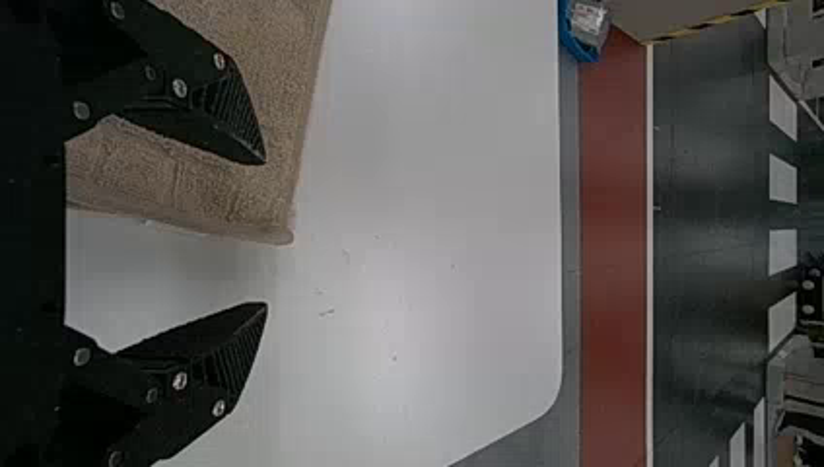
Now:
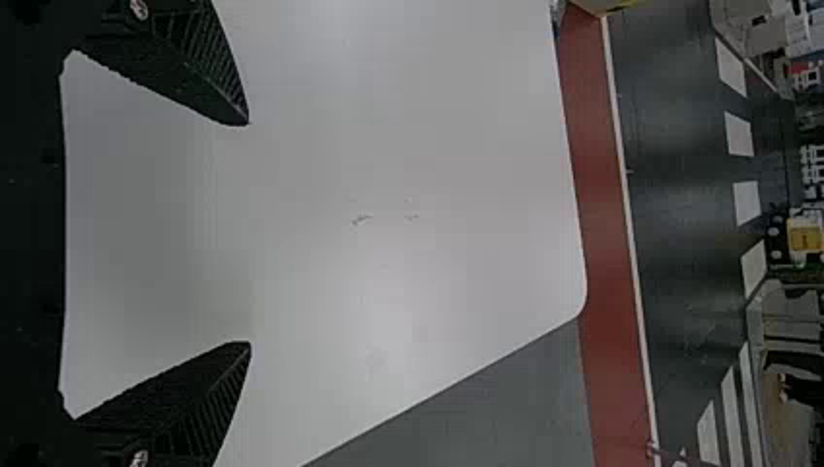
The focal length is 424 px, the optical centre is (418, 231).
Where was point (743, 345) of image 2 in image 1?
[759, 401]
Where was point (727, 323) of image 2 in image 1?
[745, 377]
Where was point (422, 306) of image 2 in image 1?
[328, 416]
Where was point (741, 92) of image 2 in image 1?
[791, 135]
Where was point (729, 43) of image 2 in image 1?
[784, 83]
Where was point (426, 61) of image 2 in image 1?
[379, 114]
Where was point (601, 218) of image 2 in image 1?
[620, 254]
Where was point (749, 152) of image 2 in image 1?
[791, 199]
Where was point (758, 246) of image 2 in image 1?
[789, 298]
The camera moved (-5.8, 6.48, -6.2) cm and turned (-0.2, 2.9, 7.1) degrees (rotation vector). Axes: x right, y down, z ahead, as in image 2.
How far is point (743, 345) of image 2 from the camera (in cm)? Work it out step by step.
In image 1: (759, 401)
Lens distortion: small
Without the rotation = (759, 401) rotated by (0.2, -2.9, -7.1) degrees = (742, 352)
Shift in y = 352 - 345 = 7 px, too small to triangulate
Depth by eye ~ 483.9 cm
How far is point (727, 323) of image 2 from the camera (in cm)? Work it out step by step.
In image 1: (745, 377)
Lens distortion: small
Without the rotation = (745, 377) rotated by (0.2, -2.9, -7.1) degrees = (726, 331)
Shift in y = 331 - 323 = 8 px, too small to triangulate
Depth by eye ~ 444.7 cm
